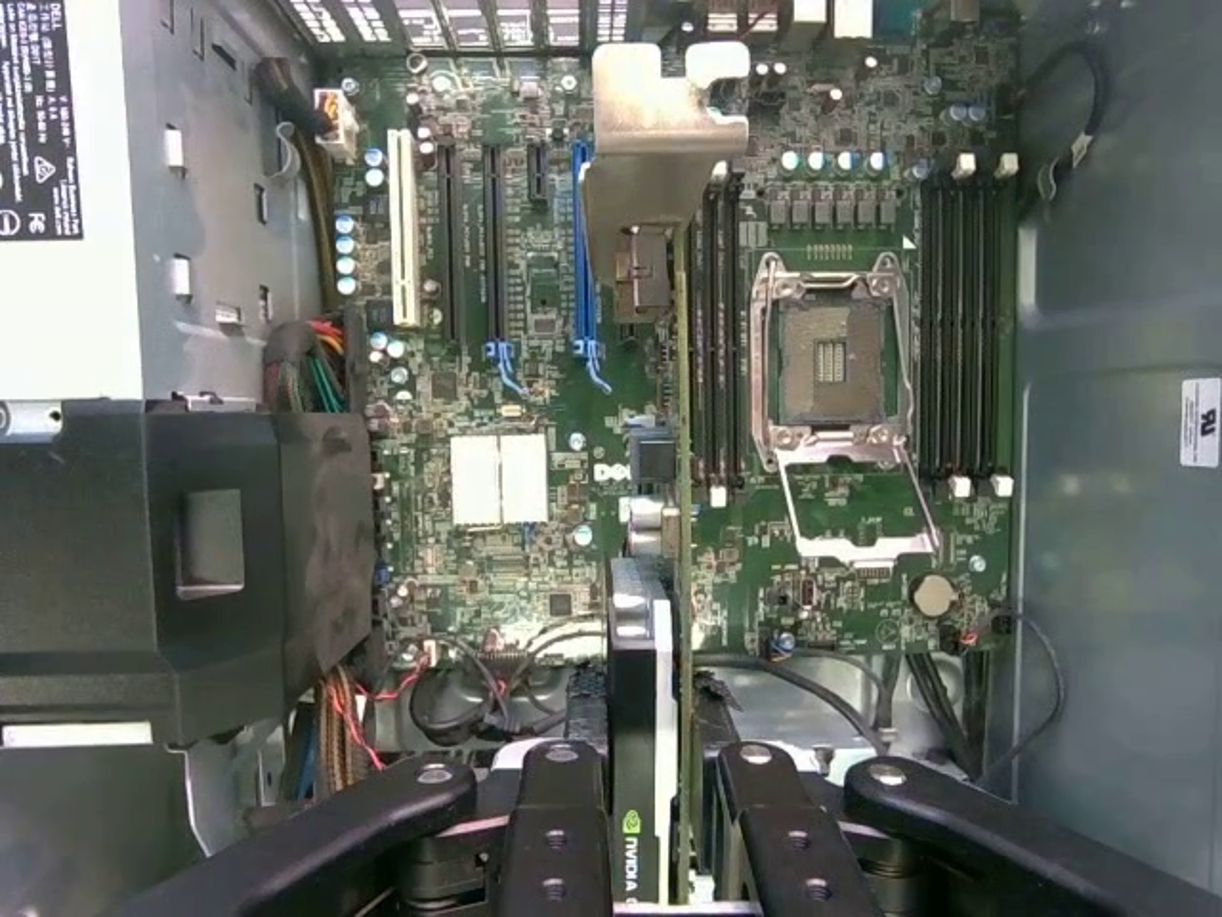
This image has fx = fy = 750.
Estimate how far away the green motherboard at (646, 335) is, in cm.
35.4
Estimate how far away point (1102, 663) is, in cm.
30.2
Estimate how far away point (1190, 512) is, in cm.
25.6
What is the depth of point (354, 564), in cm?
30.9
